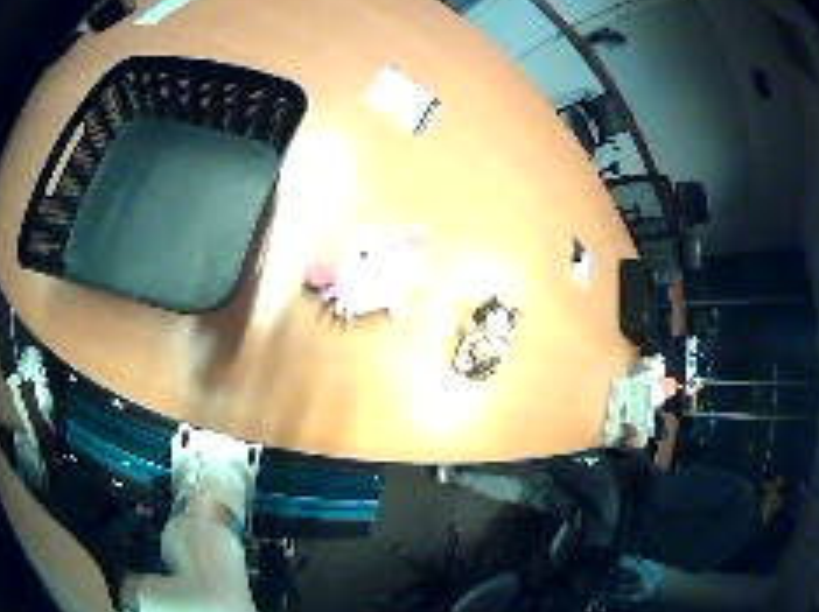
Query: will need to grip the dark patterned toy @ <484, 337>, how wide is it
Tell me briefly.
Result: Close to 8.2 centimetres.
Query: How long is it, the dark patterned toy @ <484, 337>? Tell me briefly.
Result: Roughly 16.3 centimetres.
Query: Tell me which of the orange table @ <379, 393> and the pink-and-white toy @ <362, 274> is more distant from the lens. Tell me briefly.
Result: The orange table sits farther back.
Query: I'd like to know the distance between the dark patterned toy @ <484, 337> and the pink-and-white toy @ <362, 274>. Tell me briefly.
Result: Around 27.2 centimetres, point to point.
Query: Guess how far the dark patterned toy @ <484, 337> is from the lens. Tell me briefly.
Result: I'd estimate 50.4 centimetres.
